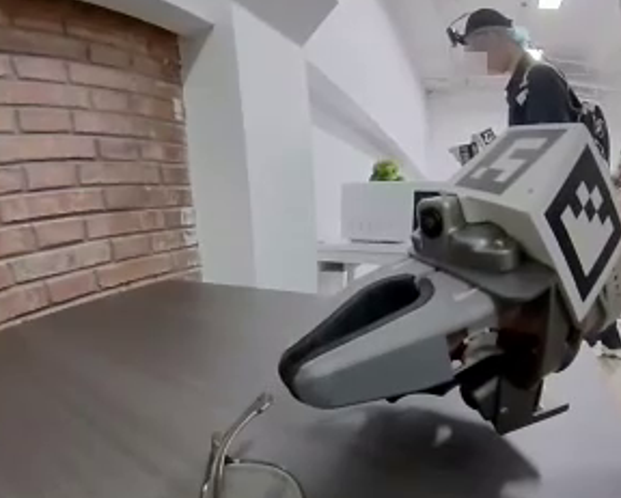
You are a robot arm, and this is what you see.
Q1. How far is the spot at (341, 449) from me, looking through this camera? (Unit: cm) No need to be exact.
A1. 18 centimeters

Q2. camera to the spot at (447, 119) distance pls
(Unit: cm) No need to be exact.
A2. 445 centimeters

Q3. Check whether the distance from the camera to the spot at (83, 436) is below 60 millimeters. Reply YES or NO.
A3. NO

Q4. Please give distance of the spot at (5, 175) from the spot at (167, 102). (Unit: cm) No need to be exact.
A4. 51 centimeters

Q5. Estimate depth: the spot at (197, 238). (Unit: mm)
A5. 962 millimeters

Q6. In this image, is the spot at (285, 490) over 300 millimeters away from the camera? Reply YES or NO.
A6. NO

